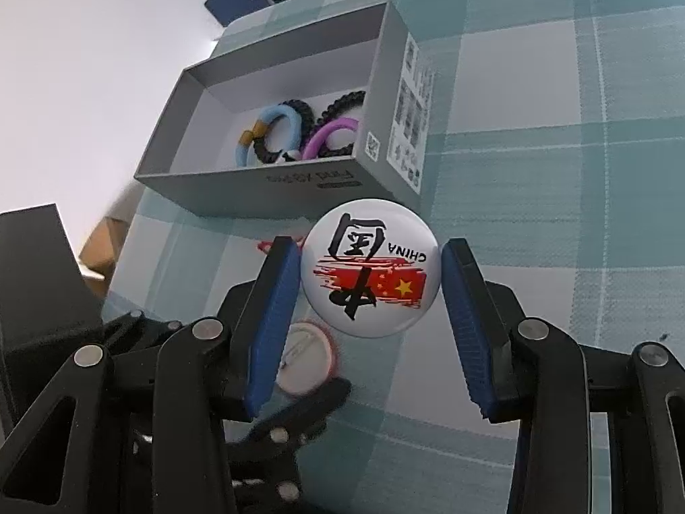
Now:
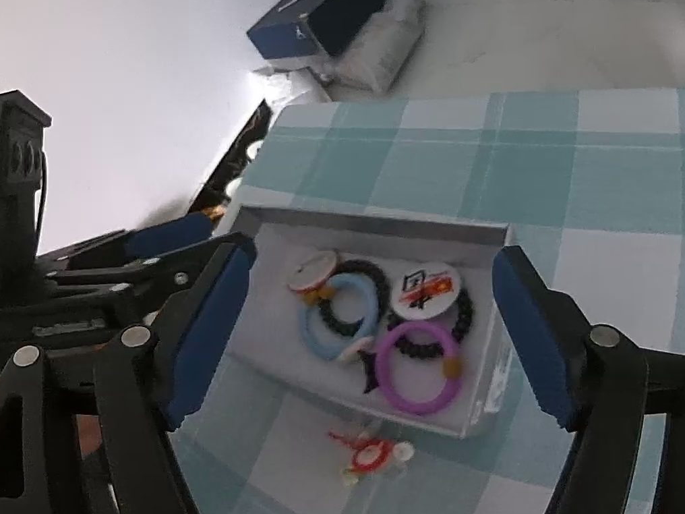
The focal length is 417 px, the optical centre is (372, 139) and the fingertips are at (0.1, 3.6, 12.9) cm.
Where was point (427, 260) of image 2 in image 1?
[345, 87]
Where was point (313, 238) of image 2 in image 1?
[248, 92]
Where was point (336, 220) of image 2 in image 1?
[259, 54]
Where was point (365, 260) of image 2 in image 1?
[293, 99]
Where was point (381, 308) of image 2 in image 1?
[305, 131]
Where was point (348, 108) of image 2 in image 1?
[282, 6]
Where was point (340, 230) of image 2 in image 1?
[266, 69]
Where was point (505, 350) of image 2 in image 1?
[407, 116]
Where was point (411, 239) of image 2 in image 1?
[325, 53]
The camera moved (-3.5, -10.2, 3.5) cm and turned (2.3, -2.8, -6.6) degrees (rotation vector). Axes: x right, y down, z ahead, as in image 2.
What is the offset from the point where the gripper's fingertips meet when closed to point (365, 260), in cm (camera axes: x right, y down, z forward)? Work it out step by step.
Match in image 1: (293, 99)
Lens distortion: small
Corrected for the turn = (293, 99) rotated by (-2.3, 2.8, 6.6) degrees = (318, 109)
Parallax in y = 109 - 260 = -151 px
Pixels from centre = 109 - 139 = -30 px
Depth = (focal length * move down - pixels from centre * move ahead) / parallax = (417 * (-10.2) - (-30) * 3.5) / (-151) = (-4253.4 - (-105)) / (-151) = -4148.4 / (-151) = 27.5 cm
Right of the camera: about -0.5 cm
Down from the camera: about 8.2 cm
Offset = (right, down, depth) - fingertips = (-0.5, 8.2, 27.5) - (0.1, 3.6, 12.9) = (-0.6, 4.6, 14.6) cm
Is that point where the fingertips would close? no
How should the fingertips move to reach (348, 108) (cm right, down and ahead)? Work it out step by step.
Match in image 1: (282, 6)
Lens distortion: too large to triangulate
Estimated depth: about 38.3 cm
Right of the camera = (x - centre x) * depth / focal length = (348 - 372) * 38.3 / 417 = -2.2 cm
Down from the camera = (y - centre y) * depth / focal length = (108 - 139) * 38.3 / 417 = -2.8 cm
Offset = (right, down, depth) - fingertips = (-2.2, -2.8, 38.3) - (0.1, 3.6, 12.9) = (-2.3, -6.4, 25.4) cm
Is that point where the fingertips would close? no
